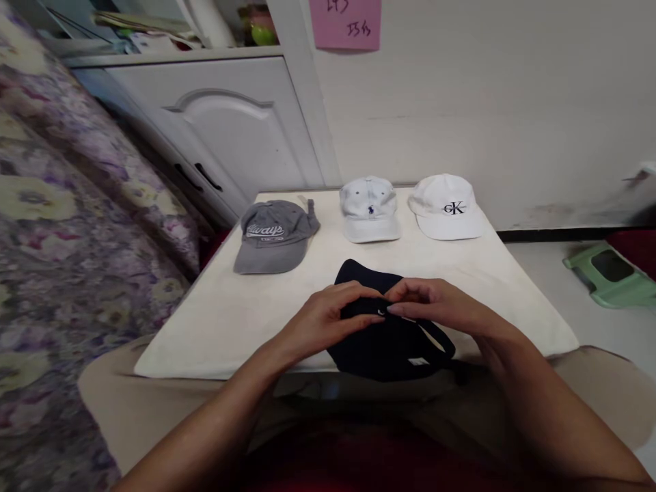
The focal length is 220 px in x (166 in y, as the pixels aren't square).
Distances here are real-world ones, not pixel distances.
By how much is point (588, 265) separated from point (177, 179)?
1659mm

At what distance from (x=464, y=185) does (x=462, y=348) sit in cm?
46.3

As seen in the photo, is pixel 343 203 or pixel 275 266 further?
pixel 343 203

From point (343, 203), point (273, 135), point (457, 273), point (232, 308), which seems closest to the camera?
point (457, 273)

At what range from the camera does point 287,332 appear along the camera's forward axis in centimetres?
25.7

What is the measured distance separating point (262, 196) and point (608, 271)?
5.386 ft

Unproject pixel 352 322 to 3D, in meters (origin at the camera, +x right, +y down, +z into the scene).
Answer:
(0.028, 0.112, 0.247)

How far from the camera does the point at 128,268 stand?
2.152ft

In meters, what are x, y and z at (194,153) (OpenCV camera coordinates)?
(-0.404, -0.385, 0.805)

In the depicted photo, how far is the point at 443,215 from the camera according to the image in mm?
501

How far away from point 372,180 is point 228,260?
0.426 m

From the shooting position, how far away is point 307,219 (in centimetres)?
56.7

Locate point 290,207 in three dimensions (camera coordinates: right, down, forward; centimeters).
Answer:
(-8.4, -12.2, 55.9)

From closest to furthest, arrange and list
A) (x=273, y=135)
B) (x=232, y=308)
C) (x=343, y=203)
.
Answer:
(x=232, y=308)
(x=343, y=203)
(x=273, y=135)

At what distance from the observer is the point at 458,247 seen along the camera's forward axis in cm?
46.3

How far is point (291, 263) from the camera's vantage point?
1.724ft

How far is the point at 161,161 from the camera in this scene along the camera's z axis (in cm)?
85.2

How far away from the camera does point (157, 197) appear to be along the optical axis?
2.384 ft

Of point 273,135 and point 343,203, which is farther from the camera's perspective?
point 273,135

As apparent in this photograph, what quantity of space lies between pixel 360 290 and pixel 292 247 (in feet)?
1.016

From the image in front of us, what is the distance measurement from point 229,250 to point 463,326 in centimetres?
54.6

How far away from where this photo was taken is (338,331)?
24.0 centimetres
